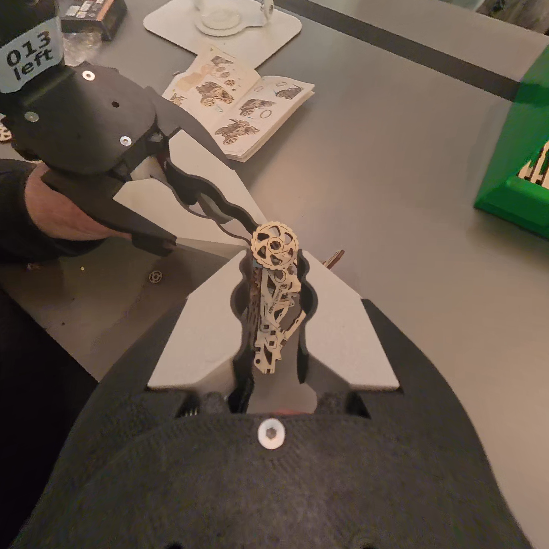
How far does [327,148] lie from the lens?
0.291 m

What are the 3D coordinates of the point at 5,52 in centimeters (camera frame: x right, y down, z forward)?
(-11.3, -9.3, 9.7)

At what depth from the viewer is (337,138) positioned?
29.7cm

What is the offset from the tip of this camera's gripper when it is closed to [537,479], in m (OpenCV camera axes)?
(0.201, 0.172, 0.024)

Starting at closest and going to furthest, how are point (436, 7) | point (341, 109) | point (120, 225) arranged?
point (120, 225), point (341, 109), point (436, 7)

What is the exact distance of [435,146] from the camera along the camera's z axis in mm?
292

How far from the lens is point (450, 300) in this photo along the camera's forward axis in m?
0.225

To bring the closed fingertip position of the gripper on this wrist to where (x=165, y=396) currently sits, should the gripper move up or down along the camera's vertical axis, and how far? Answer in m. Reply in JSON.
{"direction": "down", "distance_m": 0.046}

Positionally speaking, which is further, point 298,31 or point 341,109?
point 298,31

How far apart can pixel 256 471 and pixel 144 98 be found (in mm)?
193

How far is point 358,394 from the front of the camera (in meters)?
0.062

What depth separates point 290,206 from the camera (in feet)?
0.858

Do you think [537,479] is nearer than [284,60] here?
Yes

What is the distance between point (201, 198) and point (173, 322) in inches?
5.04

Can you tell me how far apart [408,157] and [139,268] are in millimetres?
338

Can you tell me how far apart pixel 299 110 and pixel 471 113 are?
232 mm

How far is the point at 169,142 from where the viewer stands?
0.148m

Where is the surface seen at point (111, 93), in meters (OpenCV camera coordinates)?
(-0.097, -0.107, 0.137)

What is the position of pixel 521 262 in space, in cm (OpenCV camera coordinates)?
(25.5, -1.2, 23.7)

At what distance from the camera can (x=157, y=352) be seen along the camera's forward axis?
0.233ft

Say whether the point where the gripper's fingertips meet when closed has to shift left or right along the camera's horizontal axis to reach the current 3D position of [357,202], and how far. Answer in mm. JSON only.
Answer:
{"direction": "right", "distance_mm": 94}

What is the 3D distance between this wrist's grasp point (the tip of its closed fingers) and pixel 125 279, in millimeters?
171

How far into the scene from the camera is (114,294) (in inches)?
8.89

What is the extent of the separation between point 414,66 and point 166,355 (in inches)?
19.65

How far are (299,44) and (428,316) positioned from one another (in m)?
0.443

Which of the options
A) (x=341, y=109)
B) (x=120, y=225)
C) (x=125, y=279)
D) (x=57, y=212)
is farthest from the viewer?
(x=341, y=109)

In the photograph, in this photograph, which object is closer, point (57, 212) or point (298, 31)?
point (57, 212)
